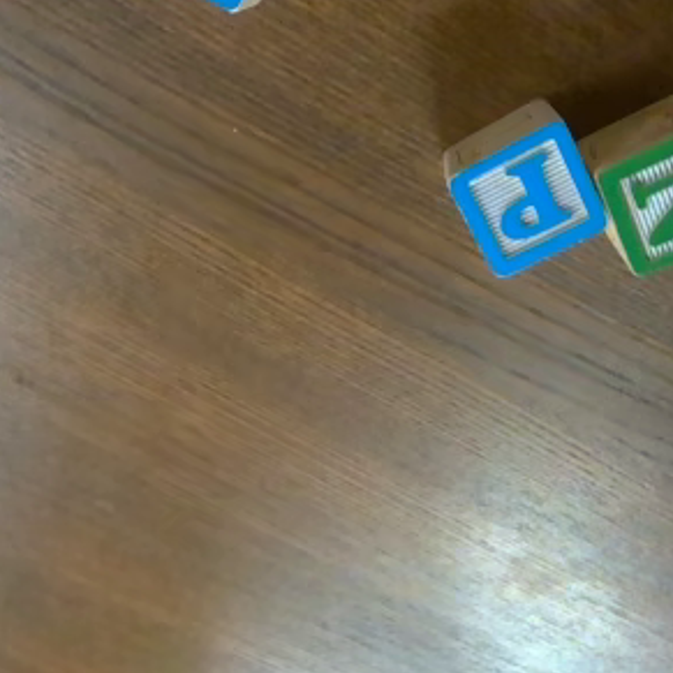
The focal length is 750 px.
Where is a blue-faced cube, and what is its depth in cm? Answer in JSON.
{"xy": [521, 186], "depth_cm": 18.0}
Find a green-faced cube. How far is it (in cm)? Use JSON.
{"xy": [664, 163], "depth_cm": 17.3}
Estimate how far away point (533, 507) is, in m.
0.263
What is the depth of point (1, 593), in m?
0.322
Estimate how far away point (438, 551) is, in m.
0.279
